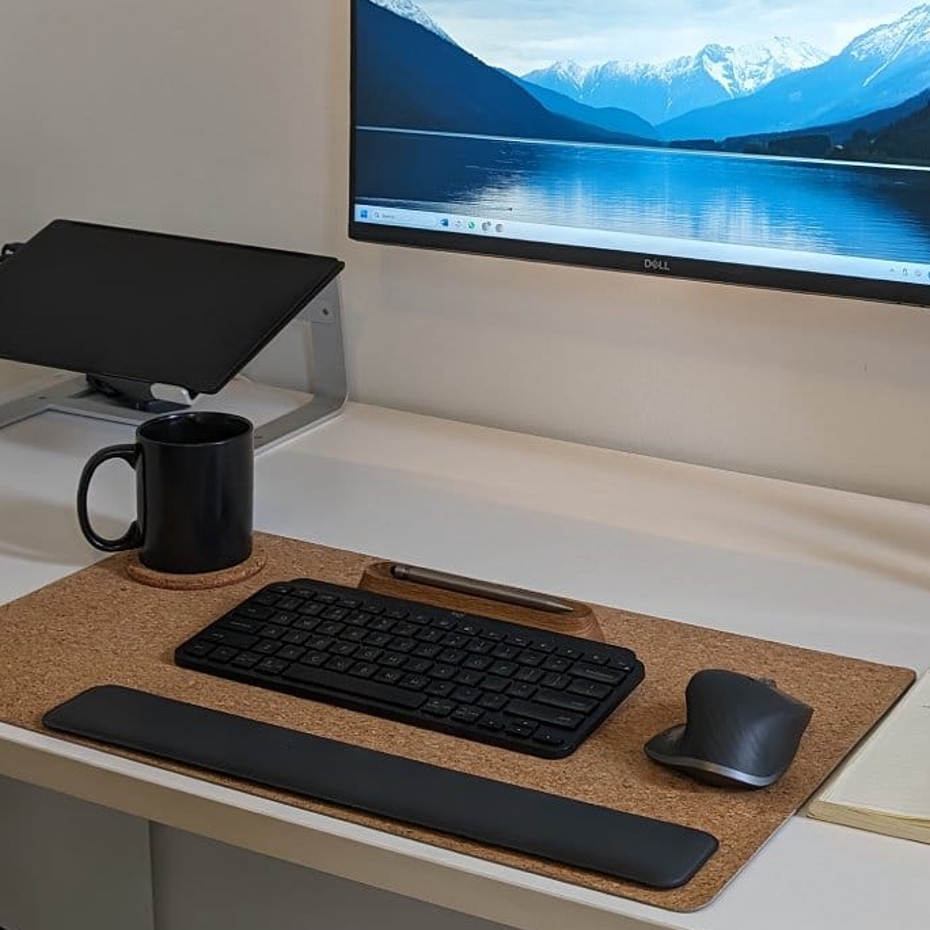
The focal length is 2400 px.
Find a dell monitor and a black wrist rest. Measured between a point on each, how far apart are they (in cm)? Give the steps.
Dell monitor: pixel (713, 49), depth ≈ 168.8 cm
Black wrist rest: pixel (387, 788), depth ≈ 130.4 cm
Gap in the image plane ≈ 47.4 cm
Depth gap = 168.8 − 130.4 = 38.4 cm
Straight-line distance = √(gap in the image plane² + depth gap²) = √(47.4² + 38.4²) = 61.0 cm
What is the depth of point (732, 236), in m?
1.708
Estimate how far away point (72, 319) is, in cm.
188.6
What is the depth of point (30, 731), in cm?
137.6
